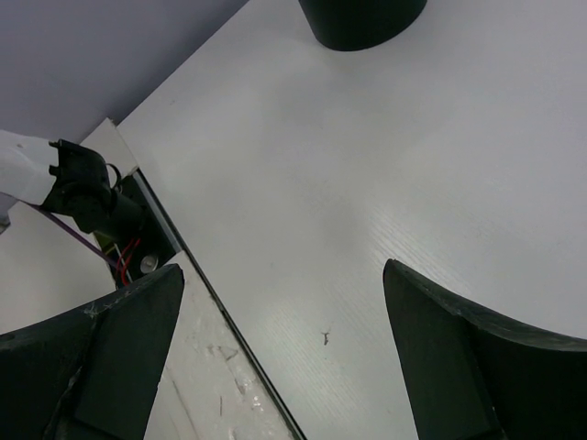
1. Does the point at 188,407 lie farther from the camera than the point at 446,302? (Y/N)
Y.
2. What depth would a depth sensor at the camera report for the point at 348,400? Tell me briefly.
It's about 32.7cm away.
3. Is the table at 285,285 farther from the camera than the point at 164,161, or is it the other way around? Tell me briefly.
the point at 164,161
4. Find the distance between the point at 193,76 and the table at 285,285. Tell me briefly.
Estimated: 44.6cm.
5. Give the 3D distance separating the point at 164,161 and the point at 97,420. Tell me briefly.
They're about 53.8cm apart.
